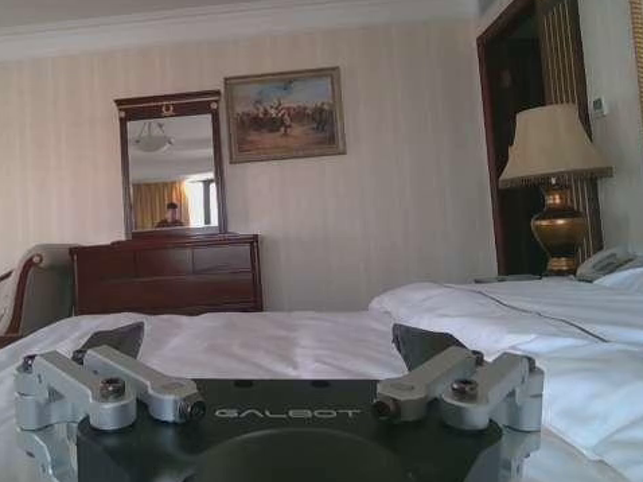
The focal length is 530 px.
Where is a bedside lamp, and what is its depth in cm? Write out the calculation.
Pixel: (550, 148)
Opposite edges: (520, 114), (586, 233)
Apparent size = √((586 − 520)² + (233 − 114)²) = 136 px
True size ≈ 56.8 cm
Depth = focal length × true size ÷ apparent size = 530 × 56.8 ÷ 136 = 221.4 cm
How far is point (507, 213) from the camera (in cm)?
333.5
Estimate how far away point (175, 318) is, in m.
1.542
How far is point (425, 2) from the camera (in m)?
3.603
